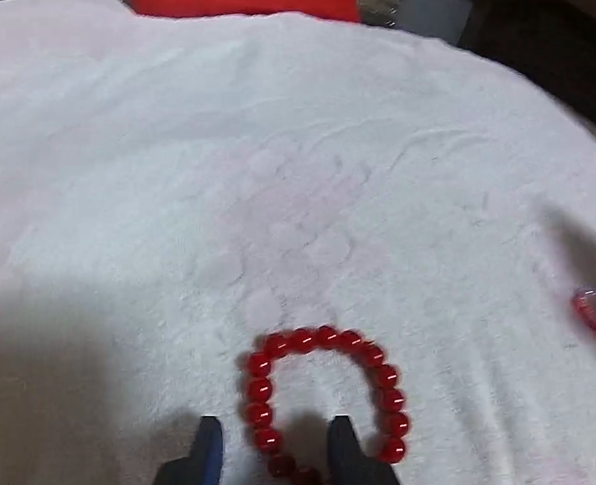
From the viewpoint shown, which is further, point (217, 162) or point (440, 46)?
point (440, 46)

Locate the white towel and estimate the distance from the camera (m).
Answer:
[142, 171], 0.205 m

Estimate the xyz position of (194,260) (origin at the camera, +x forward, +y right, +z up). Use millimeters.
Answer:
(168, -44, -7)

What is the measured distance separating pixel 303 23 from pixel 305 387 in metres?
0.477

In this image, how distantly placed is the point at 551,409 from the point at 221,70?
33.4 cm

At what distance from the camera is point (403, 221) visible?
0.667 feet

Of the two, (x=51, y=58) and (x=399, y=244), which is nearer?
(x=399, y=244)

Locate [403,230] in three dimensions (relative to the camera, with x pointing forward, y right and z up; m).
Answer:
(0.198, 0.053, 0.007)

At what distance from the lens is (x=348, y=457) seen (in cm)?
9.2

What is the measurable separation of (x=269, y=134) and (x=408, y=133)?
0.103 m

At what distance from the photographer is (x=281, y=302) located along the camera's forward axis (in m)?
0.159

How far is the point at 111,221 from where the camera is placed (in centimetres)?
17.8

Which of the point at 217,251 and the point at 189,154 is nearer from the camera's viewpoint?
the point at 217,251

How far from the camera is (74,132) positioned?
0.769ft

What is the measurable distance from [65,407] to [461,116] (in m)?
0.358

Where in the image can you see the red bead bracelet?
(325, 400)

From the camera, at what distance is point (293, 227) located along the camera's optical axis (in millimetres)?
188

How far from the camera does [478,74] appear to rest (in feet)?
1.562

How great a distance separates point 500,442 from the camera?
4.99 inches
